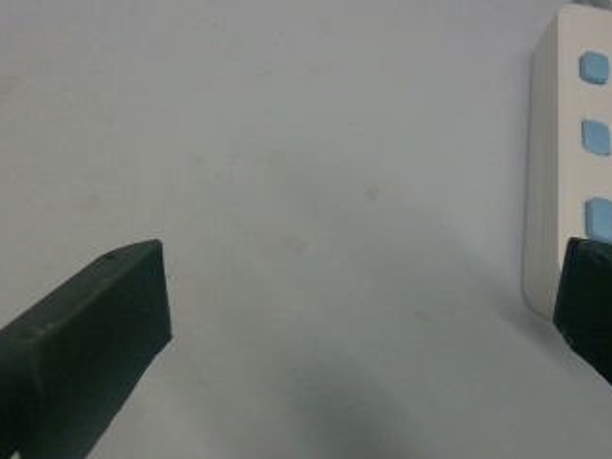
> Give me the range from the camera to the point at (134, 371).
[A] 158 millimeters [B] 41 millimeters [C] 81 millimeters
[C]
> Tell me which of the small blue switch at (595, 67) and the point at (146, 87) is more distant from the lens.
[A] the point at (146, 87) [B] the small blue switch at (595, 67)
[A]
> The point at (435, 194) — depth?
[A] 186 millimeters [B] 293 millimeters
[A]
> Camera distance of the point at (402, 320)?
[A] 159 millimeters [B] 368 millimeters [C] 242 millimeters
[A]
